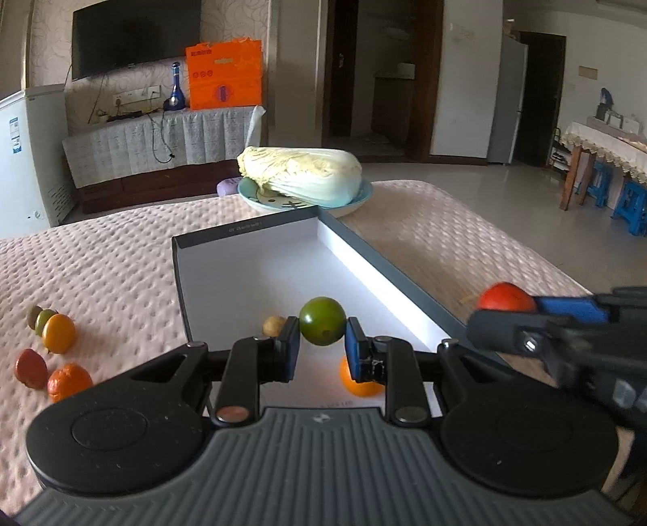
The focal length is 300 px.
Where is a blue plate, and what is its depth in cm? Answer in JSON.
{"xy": [344, 208], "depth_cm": 40.6}
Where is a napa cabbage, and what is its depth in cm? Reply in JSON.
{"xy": [299, 174], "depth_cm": 41.3}
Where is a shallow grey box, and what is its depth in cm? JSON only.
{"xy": [259, 231], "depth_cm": 33.0}
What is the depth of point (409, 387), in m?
0.071
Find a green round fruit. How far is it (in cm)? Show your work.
Location: (322, 326)
Endpoints: (322, 296), (322, 346)
Apparent span = 346 - 296 = 50 px
True span: about 2.5 cm
Distance = focal length * true span / apparent span = 300 * 2.5 / 50 = 15.0 cm
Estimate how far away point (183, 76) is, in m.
1.517
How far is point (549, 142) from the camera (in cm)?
293.6
